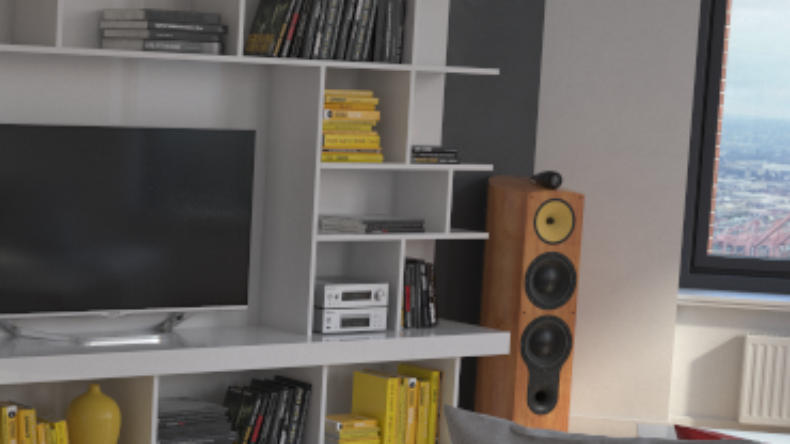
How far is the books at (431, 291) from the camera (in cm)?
701.0
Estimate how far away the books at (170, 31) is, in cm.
631.7
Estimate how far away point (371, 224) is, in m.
6.87
